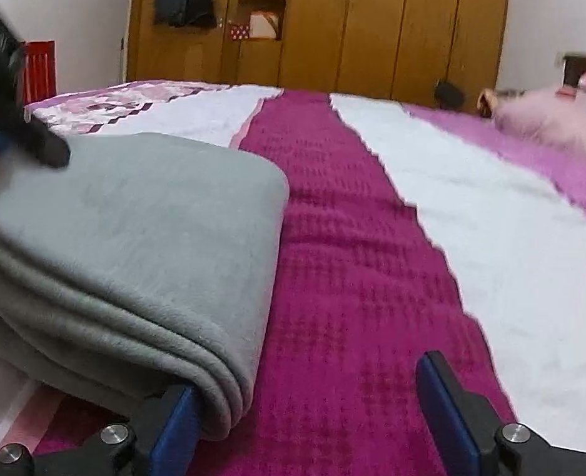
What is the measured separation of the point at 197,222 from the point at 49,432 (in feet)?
0.337

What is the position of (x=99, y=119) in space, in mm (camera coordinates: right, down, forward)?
(-331, -203, 578)

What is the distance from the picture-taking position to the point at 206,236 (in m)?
0.149

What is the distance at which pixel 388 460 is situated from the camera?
4.31 inches

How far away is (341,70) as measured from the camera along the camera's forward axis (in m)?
2.534

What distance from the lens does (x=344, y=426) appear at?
0.122m

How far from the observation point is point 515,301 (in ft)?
0.701

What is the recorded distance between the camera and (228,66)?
291.3cm

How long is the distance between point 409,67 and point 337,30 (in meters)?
0.578

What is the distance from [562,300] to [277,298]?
0.651ft

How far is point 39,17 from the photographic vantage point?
1659mm

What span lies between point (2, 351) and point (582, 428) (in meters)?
0.244

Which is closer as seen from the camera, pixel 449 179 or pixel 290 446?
pixel 290 446

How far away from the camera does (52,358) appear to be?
0.107 meters

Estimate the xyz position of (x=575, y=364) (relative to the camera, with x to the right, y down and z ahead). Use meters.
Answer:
(0.146, 0.064, 0.152)

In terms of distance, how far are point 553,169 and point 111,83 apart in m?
3.254

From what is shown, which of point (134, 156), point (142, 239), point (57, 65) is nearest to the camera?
point (142, 239)

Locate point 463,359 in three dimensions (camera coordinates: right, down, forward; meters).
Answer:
(0.077, 0.055, 0.156)

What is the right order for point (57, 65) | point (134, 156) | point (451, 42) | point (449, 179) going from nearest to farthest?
point (134, 156)
point (449, 179)
point (57, 65)
point (451, 42)

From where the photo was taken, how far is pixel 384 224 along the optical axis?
29.7 centimetres

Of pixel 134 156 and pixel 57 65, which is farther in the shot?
pixel 57 65

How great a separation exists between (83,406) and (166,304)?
6.1 cm

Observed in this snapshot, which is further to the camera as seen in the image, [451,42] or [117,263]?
[451,42]
